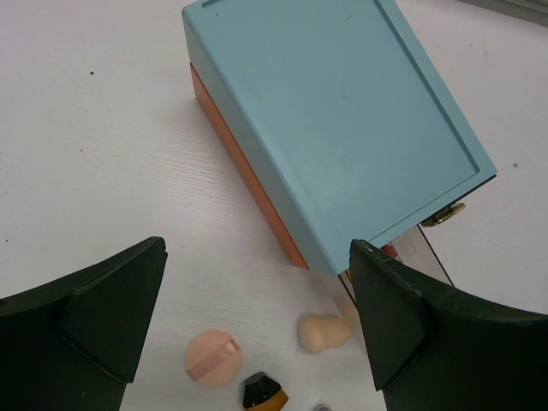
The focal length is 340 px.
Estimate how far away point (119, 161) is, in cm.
37.5
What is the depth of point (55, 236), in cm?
35.6
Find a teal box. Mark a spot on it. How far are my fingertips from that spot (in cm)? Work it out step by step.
Where the fingertips would meet: at (255, 246), depth ≈ 14.9 cm
Teal box: at (354, 137), depth ≈ 25.8 cm
Forward = object depth - fingertip depth = 25.8 - 14.9 = 10.9 cm
Right of the fingertips ≈ 7.2 cm
Down from the fingertips ≈ -7.1 cm
Straight-line distance = √(forward² + right² + down²) = √(10.9² + 7.2² + (-7.1)²) = 14.9 cm
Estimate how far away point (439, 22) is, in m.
0.455
